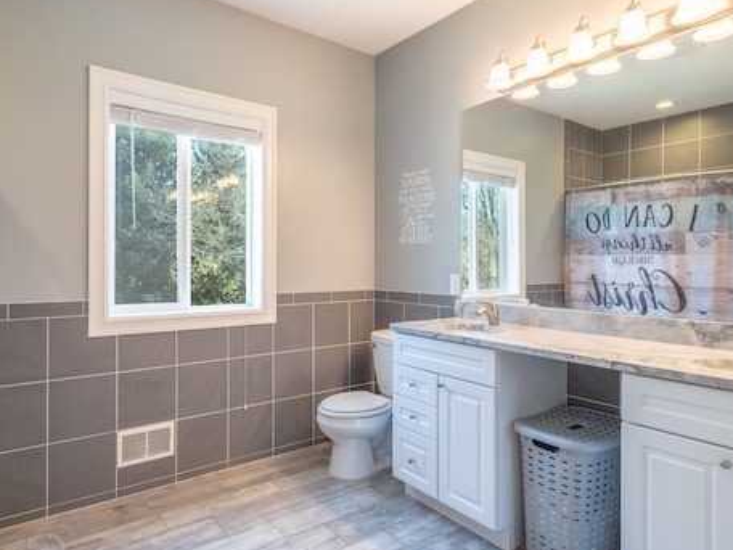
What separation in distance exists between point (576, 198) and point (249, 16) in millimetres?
2005

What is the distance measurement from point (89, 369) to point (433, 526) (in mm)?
1750

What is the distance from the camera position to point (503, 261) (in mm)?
2480

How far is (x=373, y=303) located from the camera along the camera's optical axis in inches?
124

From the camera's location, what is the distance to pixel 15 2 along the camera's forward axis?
1.83 metres

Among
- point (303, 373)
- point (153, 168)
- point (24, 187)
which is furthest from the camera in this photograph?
point (303, 373)

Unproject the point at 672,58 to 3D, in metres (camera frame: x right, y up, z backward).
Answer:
(1.19, 0.85, -1.92)

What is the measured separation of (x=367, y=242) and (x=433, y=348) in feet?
3.82

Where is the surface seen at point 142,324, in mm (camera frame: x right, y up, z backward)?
(-1137, -248, -2196)

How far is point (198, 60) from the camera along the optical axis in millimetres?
2357

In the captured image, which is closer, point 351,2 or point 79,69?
point 79,69

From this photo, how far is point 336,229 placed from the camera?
2.96 metres

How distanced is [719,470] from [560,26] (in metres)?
1.90

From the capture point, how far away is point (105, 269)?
2.08 metres

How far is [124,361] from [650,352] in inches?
88.1

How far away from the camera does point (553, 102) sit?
7.41 feet

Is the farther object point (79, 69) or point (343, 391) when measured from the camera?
point (343, 391)

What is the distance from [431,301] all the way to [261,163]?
1.30 m

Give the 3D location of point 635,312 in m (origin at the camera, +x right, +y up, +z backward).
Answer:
(1.10, -0.16, -2.01)

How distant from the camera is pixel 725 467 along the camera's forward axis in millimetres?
1341

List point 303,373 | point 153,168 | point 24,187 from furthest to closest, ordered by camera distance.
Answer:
point 303,373
point 153,168
point 24,187

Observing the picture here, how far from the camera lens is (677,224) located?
1.91 m

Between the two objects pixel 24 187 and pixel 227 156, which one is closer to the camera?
pixel 24 187
